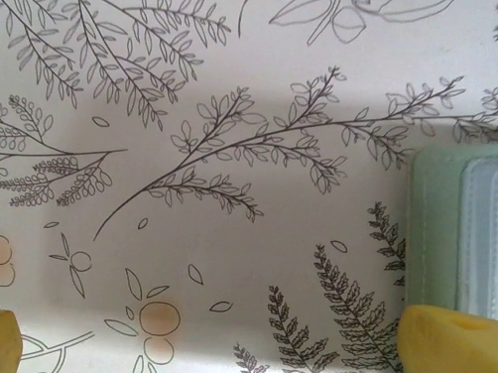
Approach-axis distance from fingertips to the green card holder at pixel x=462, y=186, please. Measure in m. 0.023 metres
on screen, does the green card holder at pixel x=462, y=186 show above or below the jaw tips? above
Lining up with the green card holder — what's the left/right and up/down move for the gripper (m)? 0.068 metres to the right, 0.026 metres up
